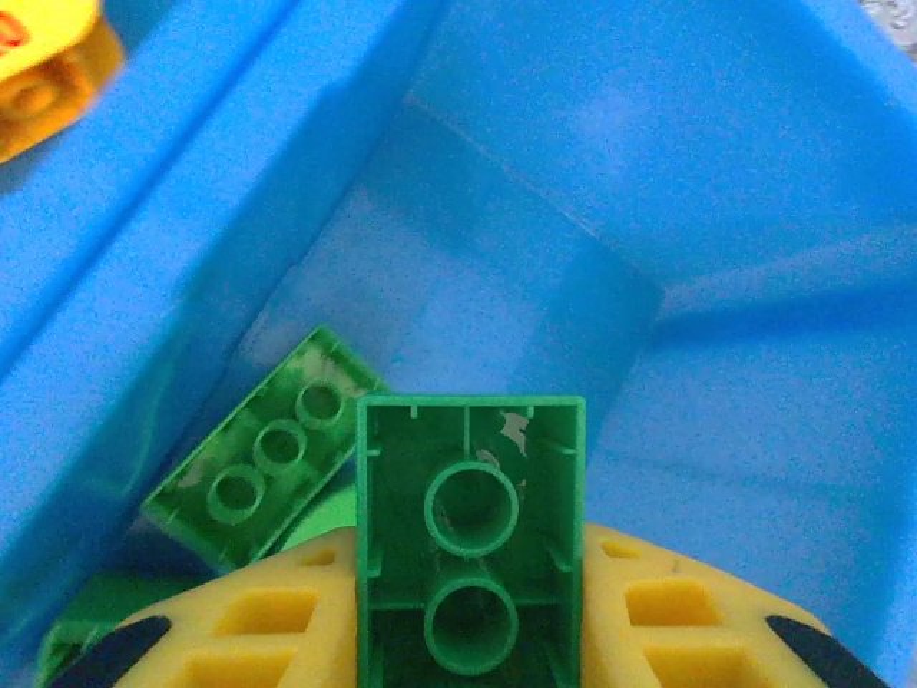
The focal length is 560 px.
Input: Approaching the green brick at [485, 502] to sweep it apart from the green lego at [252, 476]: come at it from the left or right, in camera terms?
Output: Left
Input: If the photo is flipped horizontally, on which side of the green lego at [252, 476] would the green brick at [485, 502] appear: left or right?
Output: Left
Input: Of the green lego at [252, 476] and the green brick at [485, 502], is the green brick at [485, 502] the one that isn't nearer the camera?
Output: No
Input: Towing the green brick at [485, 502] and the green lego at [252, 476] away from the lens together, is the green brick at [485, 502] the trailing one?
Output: Yes
